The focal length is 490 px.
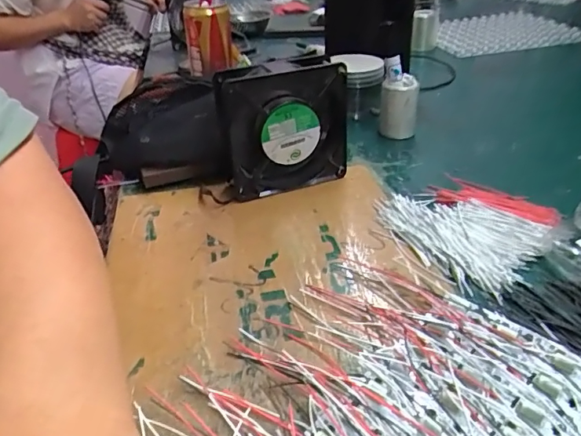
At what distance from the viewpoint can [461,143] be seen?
1.767 feet

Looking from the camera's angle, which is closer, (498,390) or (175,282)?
(498,390)

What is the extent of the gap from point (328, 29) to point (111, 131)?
0.57 metres

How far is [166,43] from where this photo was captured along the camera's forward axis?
3.379 ft

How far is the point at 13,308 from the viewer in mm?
209

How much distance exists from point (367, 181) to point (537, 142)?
200 mm

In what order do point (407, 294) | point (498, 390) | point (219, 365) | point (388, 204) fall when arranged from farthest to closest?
point (388, 204) → point (407, 294) → point (219, 365) → point (498, 390)

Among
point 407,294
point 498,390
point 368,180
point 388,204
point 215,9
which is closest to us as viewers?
point 498,390

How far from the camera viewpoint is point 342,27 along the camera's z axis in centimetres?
95.8

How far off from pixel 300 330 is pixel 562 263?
20.2cm

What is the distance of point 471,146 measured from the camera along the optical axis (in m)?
0.53

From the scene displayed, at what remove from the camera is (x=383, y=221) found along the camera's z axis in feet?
1.40

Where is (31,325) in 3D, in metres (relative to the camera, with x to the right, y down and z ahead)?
(-0.109, 0.045, 0.204)

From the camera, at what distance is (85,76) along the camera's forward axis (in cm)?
125.9

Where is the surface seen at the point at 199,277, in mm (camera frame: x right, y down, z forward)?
(-73, 48, 385)

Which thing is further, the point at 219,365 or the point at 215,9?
the point at 215,9

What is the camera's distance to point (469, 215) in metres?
0.42

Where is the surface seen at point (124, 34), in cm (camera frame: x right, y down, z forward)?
(-47.3, -52.3, 138.5)

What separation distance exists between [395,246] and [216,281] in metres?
0.15

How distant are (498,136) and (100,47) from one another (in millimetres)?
1118

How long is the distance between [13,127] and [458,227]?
1.084 ft

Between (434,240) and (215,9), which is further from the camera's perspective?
(215,9)

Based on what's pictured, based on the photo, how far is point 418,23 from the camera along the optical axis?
0.81 m
